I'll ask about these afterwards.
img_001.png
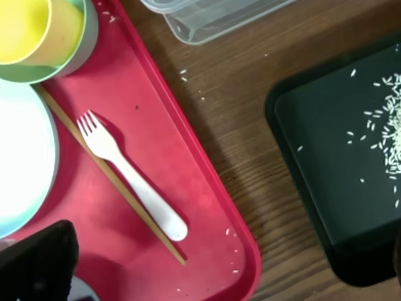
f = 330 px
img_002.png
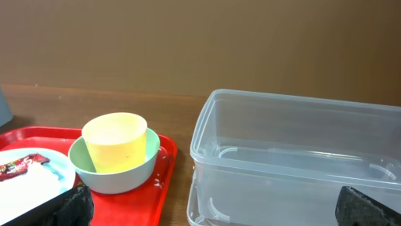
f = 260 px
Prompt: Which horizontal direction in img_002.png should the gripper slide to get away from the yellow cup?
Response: right

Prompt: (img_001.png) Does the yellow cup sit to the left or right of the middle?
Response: left

